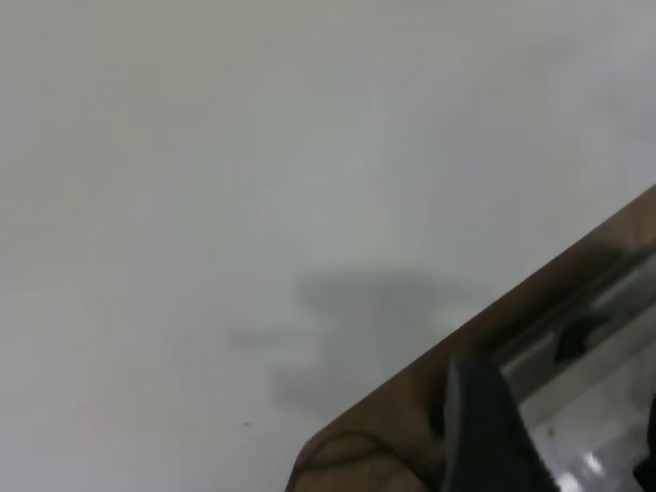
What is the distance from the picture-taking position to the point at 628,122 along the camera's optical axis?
1.543 ft

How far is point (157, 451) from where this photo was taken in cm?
43.4

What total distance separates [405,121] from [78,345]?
28.2 cm

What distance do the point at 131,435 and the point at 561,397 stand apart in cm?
58.0

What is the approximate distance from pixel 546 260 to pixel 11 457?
397 millimetres

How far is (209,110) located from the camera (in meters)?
0.457

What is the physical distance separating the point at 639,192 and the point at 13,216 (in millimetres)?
451

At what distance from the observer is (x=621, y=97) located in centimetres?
47.2

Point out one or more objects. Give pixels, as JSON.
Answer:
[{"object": "thin cable", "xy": [344, 451]}]

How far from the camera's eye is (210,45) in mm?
460

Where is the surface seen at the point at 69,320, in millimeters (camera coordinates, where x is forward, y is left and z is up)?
(441, 185, -47)

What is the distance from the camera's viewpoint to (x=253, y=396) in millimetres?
439

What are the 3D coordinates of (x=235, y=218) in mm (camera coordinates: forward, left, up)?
(451, 71, 24)

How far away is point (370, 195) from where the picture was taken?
456 mm

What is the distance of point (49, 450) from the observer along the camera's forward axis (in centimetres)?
43.2
